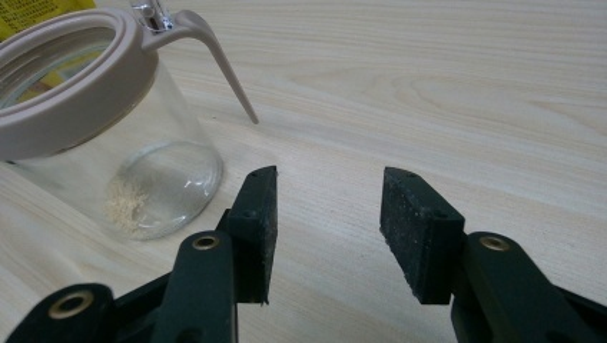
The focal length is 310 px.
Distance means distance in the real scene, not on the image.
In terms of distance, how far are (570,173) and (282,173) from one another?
15.0cm

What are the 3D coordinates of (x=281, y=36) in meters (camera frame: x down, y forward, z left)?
(-0.123, 0.279, 0.019)

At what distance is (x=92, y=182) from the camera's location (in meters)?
0.13

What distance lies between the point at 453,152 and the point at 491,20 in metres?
0.14

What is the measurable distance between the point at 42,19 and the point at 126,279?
21.1 cm

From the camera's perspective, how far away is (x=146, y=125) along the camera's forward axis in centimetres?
13.3

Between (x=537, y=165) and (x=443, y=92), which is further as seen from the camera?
(x=443, y=92)

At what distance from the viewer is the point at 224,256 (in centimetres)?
6.6

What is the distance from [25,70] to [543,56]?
299 millimetres

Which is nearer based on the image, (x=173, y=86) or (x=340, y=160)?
(x=173, y=86)

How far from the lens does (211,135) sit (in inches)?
8.62

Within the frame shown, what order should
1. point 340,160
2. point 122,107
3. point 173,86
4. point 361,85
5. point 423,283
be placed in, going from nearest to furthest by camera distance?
point 423,283 < point 122,107 < point 173,86 < point 340,160 < point 361,85

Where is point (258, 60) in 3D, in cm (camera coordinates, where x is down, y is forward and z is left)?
(-9.5, 26.2, 3.7)

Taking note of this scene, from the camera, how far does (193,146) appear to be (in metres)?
0.16

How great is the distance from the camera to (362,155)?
0.604 ft

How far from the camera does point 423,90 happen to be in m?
0.21

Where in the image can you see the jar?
[108,143]

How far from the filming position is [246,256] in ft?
0.25
